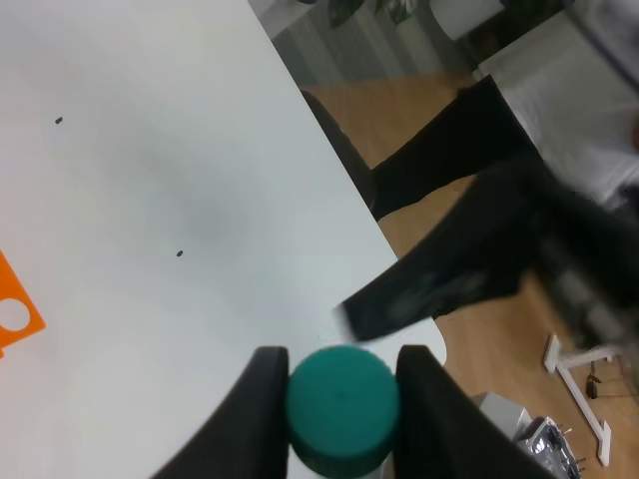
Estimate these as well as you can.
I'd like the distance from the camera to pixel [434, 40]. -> 382 cm
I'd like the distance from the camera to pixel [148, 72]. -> 52 cm
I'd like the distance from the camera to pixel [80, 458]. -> 33 cm
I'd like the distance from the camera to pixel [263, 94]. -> 65 cm
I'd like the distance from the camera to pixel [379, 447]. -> 10 cm
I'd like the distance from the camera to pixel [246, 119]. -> 60 cm
